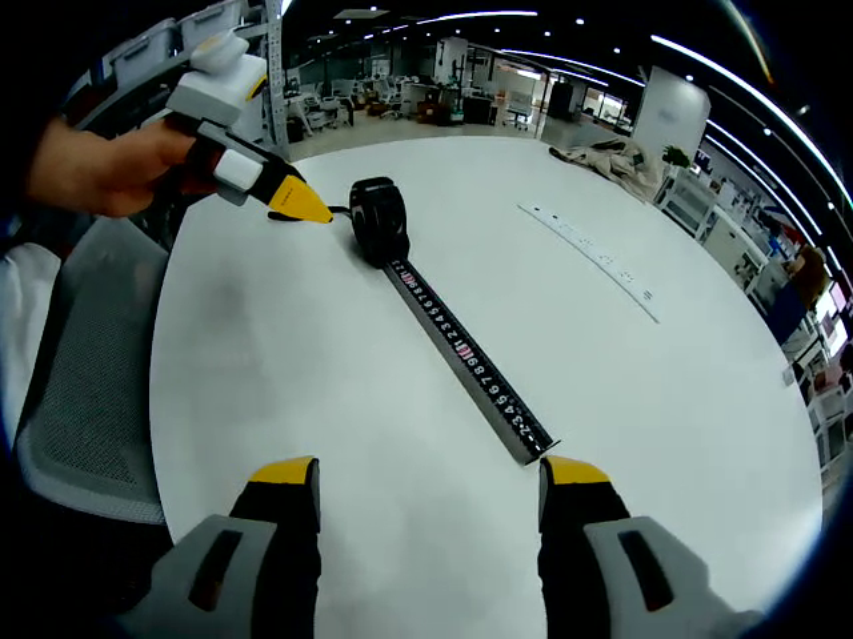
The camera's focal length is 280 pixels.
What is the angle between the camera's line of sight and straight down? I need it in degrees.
40
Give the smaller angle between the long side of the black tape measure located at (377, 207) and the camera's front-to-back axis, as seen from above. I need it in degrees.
37
